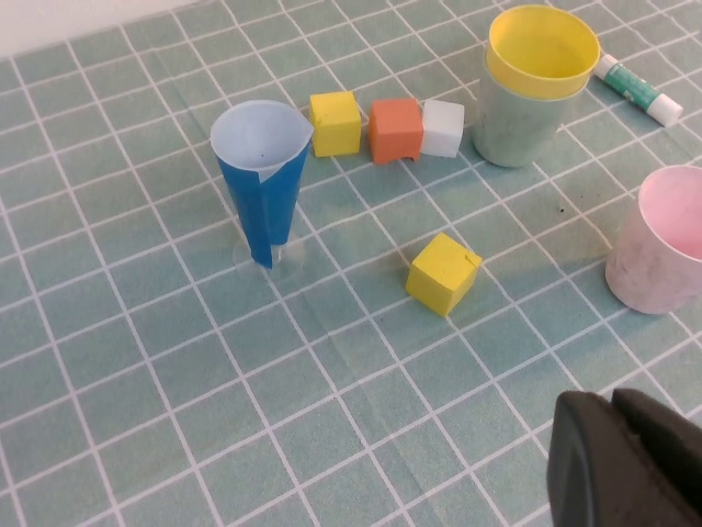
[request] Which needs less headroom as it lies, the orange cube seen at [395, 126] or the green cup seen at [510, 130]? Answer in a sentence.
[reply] The one that's less tall is the orange cube.
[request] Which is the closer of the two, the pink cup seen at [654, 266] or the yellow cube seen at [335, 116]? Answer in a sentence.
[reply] Of the two, the pink cup seen at [654, 266] and the yellow cube seen at [335, 116], the one nearest the camera is the pink cup.
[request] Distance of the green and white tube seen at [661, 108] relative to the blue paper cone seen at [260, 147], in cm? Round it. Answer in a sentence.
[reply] As the crow flies, the blue paper cone seen at [260, 147] to the green and white tube seen at [661, 108] is 38 cm.
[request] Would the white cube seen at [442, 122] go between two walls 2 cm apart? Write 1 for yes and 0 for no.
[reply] 0
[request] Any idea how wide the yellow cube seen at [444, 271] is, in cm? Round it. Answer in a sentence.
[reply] Side to side, the width of the yellow cube seen at [444, 271] is about 4 cm.
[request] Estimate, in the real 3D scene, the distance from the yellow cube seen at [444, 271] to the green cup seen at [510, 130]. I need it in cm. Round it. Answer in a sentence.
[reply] The distance separating the yellow cube seen at [444, 271] and the green cup seen at [510, 130] is roughly 13 cm.
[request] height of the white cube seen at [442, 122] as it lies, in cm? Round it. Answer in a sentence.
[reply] As it sits, the white cube seen at [442, 122] is 4 cm tall.
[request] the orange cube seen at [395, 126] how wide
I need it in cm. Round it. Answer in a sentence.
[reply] The physical width of the orange cube seen at [395, 126] comes out to 4 cm.
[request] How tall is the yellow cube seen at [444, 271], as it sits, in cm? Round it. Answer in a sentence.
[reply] In this pose, the height of the yellow cube seen at [444, 271] is 4 cm.
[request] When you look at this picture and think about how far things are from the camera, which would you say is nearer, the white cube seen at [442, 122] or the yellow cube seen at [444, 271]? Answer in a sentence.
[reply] Of the white cube seen at [442, 122] and the yellow cube seen at [444, 271], the lower depth value goes to the yellow cube.
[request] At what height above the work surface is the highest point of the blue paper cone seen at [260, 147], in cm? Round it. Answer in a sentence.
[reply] The top of the blue paper cone seen at [260, 147] is 13 cm above the work surface.
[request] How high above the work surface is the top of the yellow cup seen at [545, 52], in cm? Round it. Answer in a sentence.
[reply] The top of the yellow cup seen at [545, 52] is 11 cm above the work surface.
